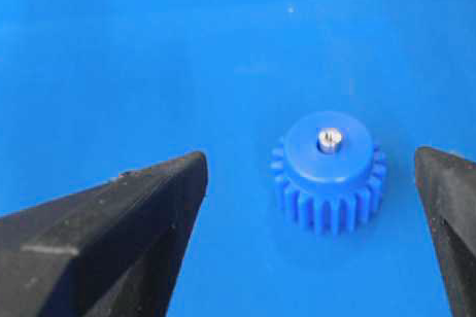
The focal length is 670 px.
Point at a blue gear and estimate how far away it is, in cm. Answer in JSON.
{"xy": [329, 191], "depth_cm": 35.2}
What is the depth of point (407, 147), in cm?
41.1
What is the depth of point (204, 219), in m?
0.382
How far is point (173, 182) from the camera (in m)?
0.130
